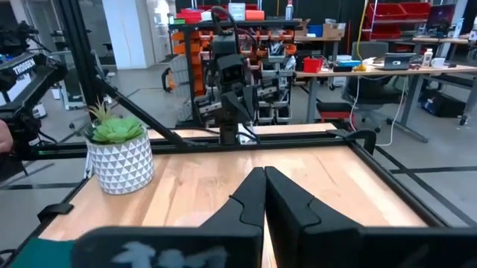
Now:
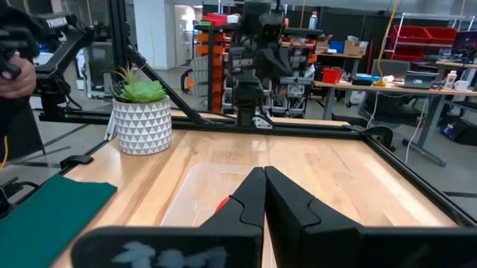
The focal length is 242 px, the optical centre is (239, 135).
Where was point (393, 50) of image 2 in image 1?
[370, 30]
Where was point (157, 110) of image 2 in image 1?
[135, 147]
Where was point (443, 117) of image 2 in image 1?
[423, 92]
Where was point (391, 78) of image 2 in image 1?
[371, 61]
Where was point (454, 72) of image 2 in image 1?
[430, 50]
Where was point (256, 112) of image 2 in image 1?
[239, 128]
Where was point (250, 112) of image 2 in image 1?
[233, 129]
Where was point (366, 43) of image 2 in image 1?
[344, 25]
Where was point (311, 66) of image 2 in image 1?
[292, 57]
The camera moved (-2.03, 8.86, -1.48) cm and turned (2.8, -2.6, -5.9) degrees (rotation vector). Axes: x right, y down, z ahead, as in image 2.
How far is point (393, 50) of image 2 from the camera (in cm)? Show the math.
Same point in image 1: (370, 30)
Lens distortion: small
Without the rotation = (370, 30) rotated by (-2.8, 2.6, 5.9) degrees = (392, 56)
Parallax in y = 56 − 50 = 6 px, too small to triangulate
Estimated depth ≈ 382.2 cm
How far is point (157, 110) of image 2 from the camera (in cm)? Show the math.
Same point in image 1: (135, 147)
Lens distortion: small
Without the rotation = (135, 147) rotated by (-2.8, 2.6, 5.9) degrees = (146, 149)
Parallax in y = 149 − 110 = 39 px
Pixels from centre = 149 − 135 = 14 px
Depth = (focal length × move down − pixels from centre × move ahead) / parallax = (242 × 8.86 − 14 × (-1.48)) / 39 = (2144.12 − (-20.72)) / 39 = 2164.84 / 39 = 55.5 cm
